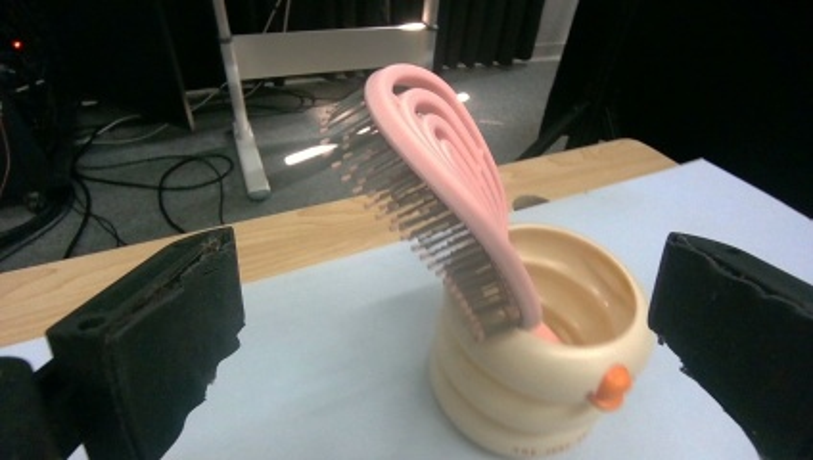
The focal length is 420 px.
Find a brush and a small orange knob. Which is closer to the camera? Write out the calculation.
Brush: at (417, 161), depth ~ 10.9 cm
Small orange knob: at (616, 382), depth ~ 17.3 cm
Comparison: 10.9 < 17.3
Closer to the camera: brush
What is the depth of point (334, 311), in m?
0.300
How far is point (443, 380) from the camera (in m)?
0.236
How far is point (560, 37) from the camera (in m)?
2.499
